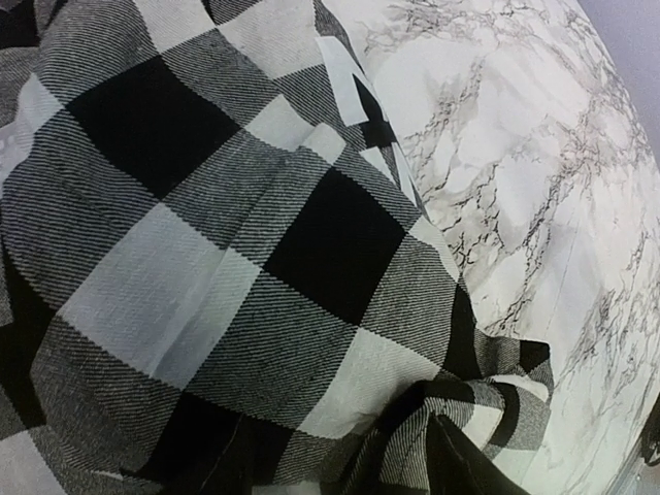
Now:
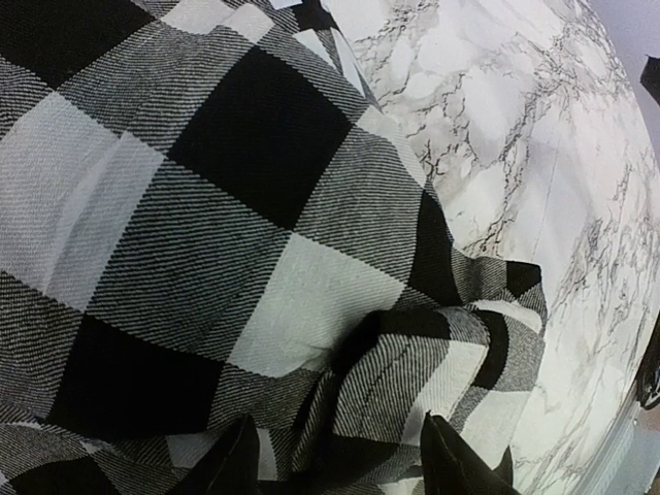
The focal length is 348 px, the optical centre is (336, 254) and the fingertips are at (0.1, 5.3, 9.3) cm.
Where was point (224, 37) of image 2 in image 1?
[306, 159]
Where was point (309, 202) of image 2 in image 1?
[372, 302]
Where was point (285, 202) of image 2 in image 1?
[352, 302]
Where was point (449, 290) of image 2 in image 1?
[472, 370]
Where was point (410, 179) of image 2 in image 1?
[448, 276]
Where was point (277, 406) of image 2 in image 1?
[330, 465]
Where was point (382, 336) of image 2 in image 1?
[426, 399]
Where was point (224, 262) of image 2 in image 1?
[302, 353]
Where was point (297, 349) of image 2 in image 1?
[356, 417]
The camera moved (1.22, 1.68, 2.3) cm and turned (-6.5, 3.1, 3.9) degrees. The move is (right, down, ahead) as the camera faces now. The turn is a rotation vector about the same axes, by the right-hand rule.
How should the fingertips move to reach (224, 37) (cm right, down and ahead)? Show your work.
Match in image 1: (306, 159)
Lens distortion: too large to triangulate
Depth by eye ≈ 7.6 cm
Right of the camera ≈ -3.0 cm
Down from the camera ≈ -5.7 cm
Offset = (right, down, depth) - fingertips = (-3.0, -5.7, 7.6) - (0.1, 5.3, 9.3) = (-3.1, -11.0, -1.7) cm
Is that point where the fingertips would close? no
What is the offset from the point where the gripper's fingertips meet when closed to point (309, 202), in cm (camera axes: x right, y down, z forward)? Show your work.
Match in image 1: (372, 302)
Lens distortion: small
Without the rotation = (372, 302) rotated by (6.5, -3.1, -3.9) degrees = (355, 260)
Shift in y = 260 - 202 = 58 px
Pixels from centre = 260 - 254 = 6 px
Depth = (focal length · move down - pixels from centre · move ahead) / shift = (348 · 1.68 - 6 · 2.3) / 58 = (584.64 - 13.8) / 58 = 570.84 / 58 = 9.8 cm
Right of the camera = (x - centre x) · depth / focal length = (309 - 336) · 9.8 / 348 = -0.8 cm
Down from the camera = (y - centre y) · depth / focal length = (202 - 254) · 9.8 / 348 = -1.5 cm
Offset = (right, down, depth) - fingertips = (-0.8, -1.5, 9.8) - (0.1, 5.3, 9.3) = (-0.9, -6.8, 0.5) cm
Is that point where the fingertips would close? no
